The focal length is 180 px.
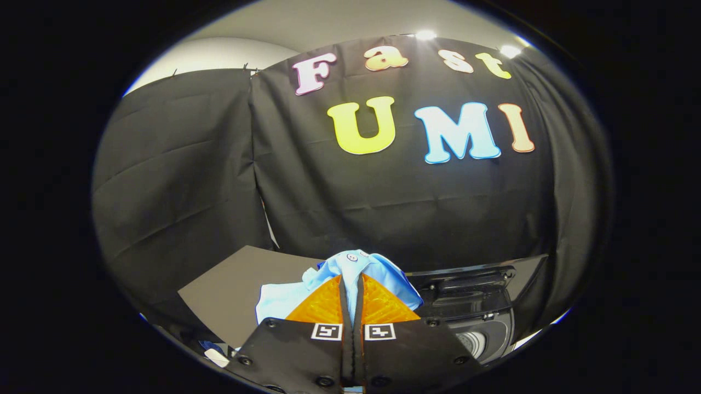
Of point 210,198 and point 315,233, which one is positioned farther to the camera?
point 315,233

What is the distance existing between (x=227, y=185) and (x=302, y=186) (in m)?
0.393

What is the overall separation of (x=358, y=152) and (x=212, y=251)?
2.901 feet

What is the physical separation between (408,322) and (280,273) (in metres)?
0.332

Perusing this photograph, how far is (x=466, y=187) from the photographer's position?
68.7 cm

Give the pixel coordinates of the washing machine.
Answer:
(471, 312)

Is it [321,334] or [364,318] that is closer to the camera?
[321,334]

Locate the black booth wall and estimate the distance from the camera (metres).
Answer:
[383, 202], 0.831 metres

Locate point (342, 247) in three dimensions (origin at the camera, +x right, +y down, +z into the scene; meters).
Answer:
(-0.071, 0.267, 0.960)

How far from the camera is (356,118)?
2.519 feet

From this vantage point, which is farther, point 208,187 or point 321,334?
point 208,187

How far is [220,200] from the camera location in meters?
0.672

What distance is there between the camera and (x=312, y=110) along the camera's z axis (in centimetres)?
78.1

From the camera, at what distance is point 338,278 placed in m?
0.124

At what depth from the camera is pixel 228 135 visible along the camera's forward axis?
686 mm

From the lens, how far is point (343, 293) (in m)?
0.104

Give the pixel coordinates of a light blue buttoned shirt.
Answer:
(350, 268)

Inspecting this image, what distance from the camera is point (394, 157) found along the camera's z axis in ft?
2.522

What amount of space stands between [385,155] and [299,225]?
0.611m

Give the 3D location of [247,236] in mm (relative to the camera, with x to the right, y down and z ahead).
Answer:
(-558, 190, 799)

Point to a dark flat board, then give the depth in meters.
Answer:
(235, 290), 0.259 meters
